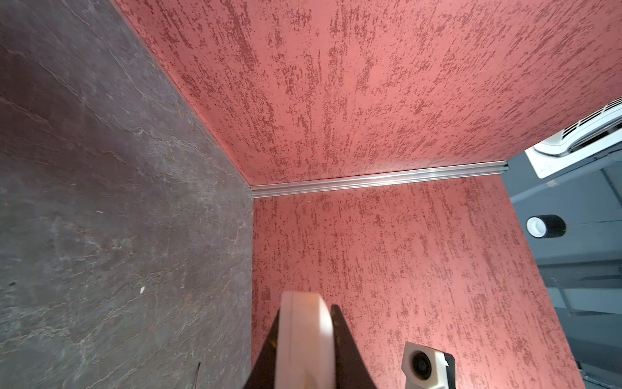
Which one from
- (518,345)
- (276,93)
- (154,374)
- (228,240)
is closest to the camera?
(154,374)

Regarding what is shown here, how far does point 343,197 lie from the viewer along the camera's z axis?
2.700ft

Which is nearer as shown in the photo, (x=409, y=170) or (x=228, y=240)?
(x=228, y=240)

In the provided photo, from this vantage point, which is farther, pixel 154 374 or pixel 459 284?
pixel 459 284

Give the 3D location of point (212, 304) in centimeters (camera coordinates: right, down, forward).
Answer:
(-18.3, 19.8, 41.8)

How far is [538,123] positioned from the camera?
1.909ft

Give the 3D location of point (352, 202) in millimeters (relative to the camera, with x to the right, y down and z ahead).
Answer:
(163, 33, 815)

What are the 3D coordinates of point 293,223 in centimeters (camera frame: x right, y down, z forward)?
(-5.5, 10.2, 80.0)

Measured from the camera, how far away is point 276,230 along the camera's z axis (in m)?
0.80

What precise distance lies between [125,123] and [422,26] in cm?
41.3

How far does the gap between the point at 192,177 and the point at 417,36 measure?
42.1cm

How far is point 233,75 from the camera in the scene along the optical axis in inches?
14.81

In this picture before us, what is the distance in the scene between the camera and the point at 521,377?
63.0 cm

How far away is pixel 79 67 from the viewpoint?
203 mm

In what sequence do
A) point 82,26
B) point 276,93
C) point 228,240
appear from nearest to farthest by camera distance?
point 82,26 < point 276,93 < point 228,240

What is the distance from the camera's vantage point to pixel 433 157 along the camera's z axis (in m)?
0.72

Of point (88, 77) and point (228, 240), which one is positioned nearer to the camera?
point (88, 77)

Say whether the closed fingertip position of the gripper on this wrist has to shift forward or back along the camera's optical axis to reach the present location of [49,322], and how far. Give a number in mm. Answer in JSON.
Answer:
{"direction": "forward", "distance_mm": 71}

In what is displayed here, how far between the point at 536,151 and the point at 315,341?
2.62 meters

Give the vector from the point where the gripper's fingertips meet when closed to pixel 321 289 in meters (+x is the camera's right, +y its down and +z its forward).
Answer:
(0.044, 0.248, 0.631)

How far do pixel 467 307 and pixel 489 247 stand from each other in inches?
8.11

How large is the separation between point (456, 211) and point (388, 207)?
240 millimetres

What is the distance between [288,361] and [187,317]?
35.5 cm

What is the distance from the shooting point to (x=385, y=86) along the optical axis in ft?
1.38

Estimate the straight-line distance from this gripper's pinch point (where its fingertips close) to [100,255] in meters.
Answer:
0.23

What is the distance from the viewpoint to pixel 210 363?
393 mm

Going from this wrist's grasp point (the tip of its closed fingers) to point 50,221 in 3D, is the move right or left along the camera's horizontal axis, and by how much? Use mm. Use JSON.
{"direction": "left", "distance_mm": 201}
